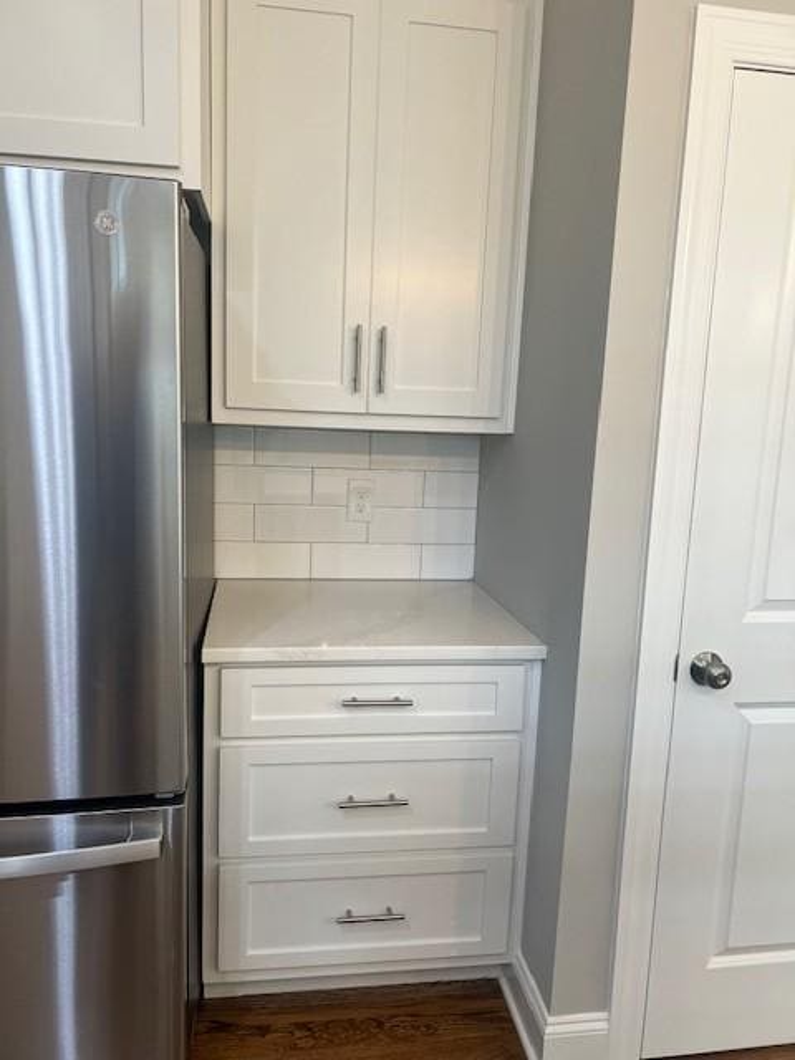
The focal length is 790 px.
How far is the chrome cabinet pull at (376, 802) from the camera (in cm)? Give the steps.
Edges: (337, 803), (408, 800)
Actual size ≈ 15.8 cm
Size in pixels = √((408 - 337)² + (803 - 800)²) = 71 px
Distance from the camera = focal length × actual size / size in pixels = 790 × 15.8 / 71 = 175.8 cm
